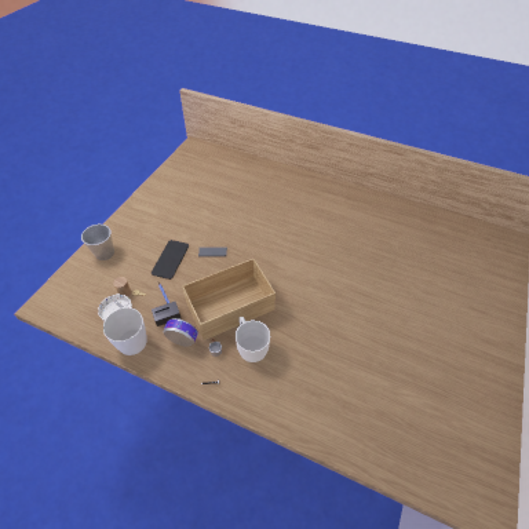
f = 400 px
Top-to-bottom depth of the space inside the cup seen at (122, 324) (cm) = 9.4
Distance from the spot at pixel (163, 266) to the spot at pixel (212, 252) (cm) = 15.7
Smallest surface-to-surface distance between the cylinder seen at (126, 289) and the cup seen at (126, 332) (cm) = 10.5
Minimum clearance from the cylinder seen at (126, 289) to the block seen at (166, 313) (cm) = 10.3
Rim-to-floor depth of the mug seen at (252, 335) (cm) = 7.2
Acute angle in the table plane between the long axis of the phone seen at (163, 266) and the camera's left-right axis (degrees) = 75
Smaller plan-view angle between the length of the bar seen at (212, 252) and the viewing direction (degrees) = 87
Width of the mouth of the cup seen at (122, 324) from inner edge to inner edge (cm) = 9.3
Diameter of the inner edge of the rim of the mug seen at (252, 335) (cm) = 8.4
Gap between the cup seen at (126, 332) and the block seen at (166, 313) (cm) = 3.2
